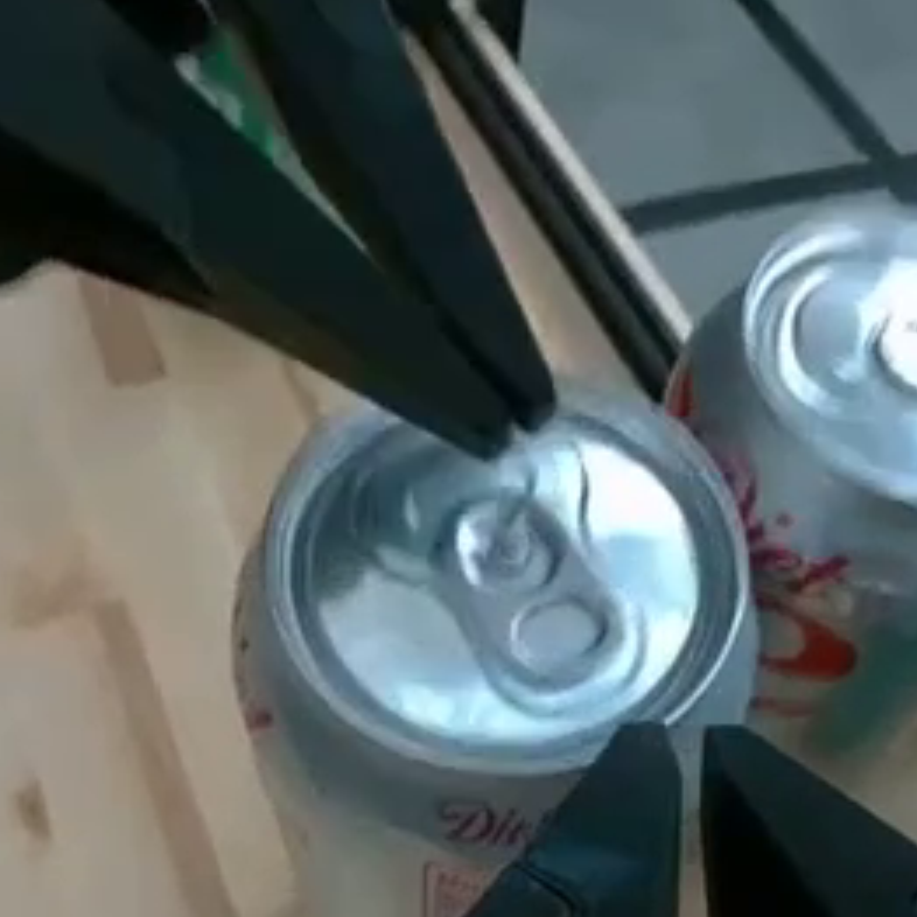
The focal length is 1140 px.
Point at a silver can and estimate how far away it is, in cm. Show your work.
Location: (498, 635)
Endpoints: (261, 774), (706, 453)
Span in the image = sqrt((706 - 261)^2 + (774 - 453)^2) = 549 px
Real span: about 6.5 cm
Depth = focal length * real span / span in the image = 1140 * 6.5 / 549 = 13.5 cm
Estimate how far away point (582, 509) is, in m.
0.132
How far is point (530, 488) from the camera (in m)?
0.132
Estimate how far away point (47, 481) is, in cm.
43.4
